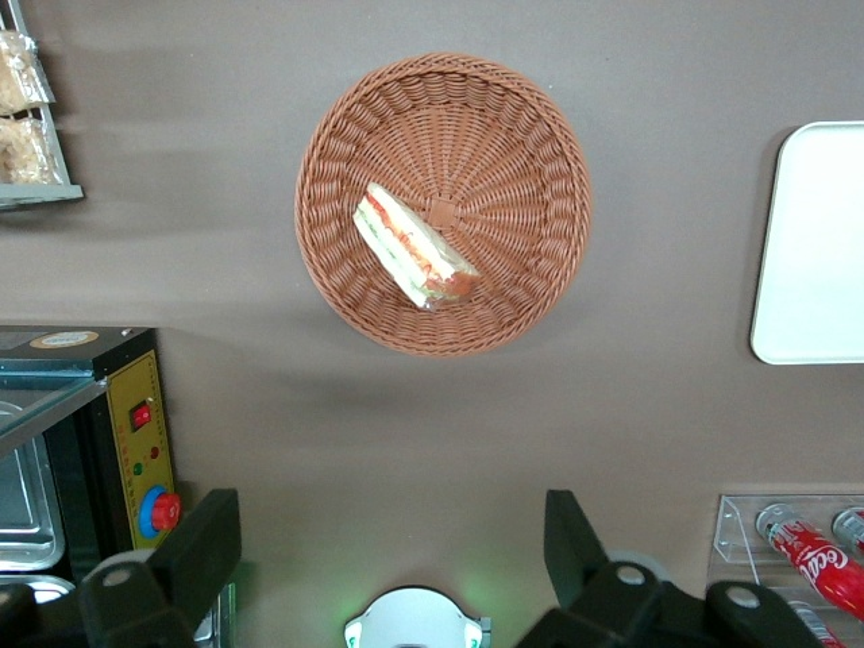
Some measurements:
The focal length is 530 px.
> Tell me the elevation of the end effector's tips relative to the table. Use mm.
Roughly 441 mm
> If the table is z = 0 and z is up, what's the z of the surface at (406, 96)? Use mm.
Roughly 25 mm
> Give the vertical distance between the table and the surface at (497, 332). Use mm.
Roughly 45 mm
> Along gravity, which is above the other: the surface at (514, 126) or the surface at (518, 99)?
The surface at (518, 99)
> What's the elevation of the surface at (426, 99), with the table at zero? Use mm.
Roughly 17 mm
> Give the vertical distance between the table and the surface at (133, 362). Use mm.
Roughly 59 mm
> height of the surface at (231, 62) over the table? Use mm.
Roughly 0 mm
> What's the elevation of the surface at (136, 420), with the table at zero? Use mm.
Roughly 71 mm
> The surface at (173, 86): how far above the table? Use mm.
Roughly 0 mm
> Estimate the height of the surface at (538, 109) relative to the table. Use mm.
Roughly 56 mm
